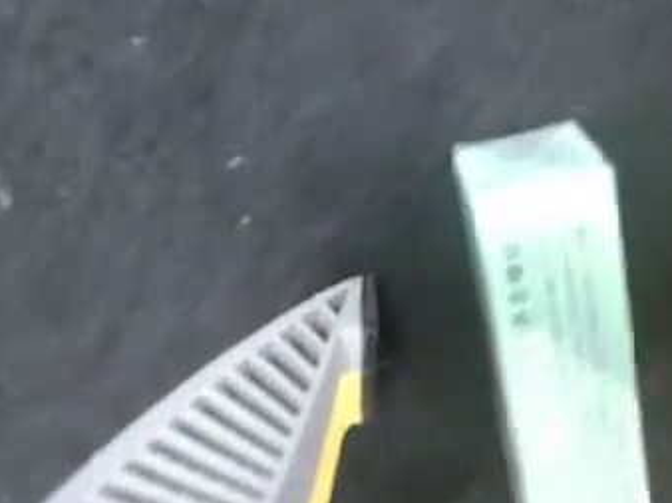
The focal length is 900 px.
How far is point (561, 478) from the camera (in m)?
0.12
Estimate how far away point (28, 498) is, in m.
0.13
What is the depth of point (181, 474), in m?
0.09
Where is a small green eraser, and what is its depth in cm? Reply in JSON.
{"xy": [537, 189], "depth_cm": 10.7}
